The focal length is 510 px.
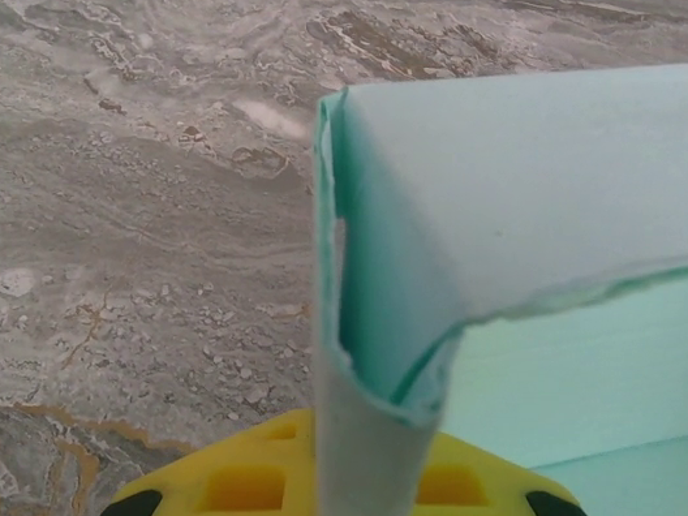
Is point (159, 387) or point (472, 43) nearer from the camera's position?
point (159, 387)

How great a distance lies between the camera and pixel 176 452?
5.54 inches

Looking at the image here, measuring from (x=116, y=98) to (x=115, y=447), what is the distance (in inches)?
5.44

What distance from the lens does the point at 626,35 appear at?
0.321 m

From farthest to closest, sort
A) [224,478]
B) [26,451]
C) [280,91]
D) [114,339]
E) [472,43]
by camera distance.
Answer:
[472,43] → [280,91] → [114,339] → [26,451] → [224,478]

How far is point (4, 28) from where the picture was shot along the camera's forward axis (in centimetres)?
21.4

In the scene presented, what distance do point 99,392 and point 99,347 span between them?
0.014 metres

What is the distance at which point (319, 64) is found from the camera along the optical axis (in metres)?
0.243

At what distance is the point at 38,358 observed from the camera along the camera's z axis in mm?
146

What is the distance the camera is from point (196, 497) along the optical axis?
2.47 inches

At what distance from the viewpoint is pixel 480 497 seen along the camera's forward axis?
0.064 meters

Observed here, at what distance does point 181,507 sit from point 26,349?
4.44 inches

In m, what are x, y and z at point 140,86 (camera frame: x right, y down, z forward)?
(-0.086, -0.072, 0.211)

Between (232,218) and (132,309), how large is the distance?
4.8 centimetres

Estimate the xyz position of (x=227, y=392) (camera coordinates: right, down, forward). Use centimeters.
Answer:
(-3.5, 4.0, 15.2)

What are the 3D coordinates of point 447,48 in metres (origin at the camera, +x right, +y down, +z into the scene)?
(0.056, -0.113, 0.273)

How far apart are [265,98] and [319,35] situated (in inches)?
2.27

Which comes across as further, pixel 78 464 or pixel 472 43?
pixel 472 43

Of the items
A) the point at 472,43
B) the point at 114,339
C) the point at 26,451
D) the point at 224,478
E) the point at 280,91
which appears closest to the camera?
the point at 224,478

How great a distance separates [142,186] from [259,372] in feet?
0.269

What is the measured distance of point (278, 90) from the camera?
227mm

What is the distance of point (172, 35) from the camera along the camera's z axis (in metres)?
0.233

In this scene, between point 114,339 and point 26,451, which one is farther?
point 114,339
